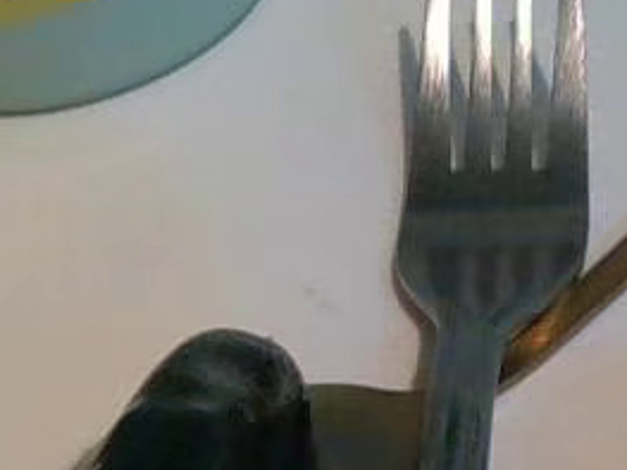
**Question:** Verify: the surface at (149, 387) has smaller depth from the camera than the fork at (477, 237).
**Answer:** Yep

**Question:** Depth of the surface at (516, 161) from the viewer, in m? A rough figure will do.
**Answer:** 0.13 m

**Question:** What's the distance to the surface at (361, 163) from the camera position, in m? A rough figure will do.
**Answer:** 0.15 m

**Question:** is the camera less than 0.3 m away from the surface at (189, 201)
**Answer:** Yep

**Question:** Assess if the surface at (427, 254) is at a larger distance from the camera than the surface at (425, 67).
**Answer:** Nope

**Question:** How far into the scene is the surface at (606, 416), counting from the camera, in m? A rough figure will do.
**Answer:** 0.11 m

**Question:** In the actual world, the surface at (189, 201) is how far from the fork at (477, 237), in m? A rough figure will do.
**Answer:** 0.05 m

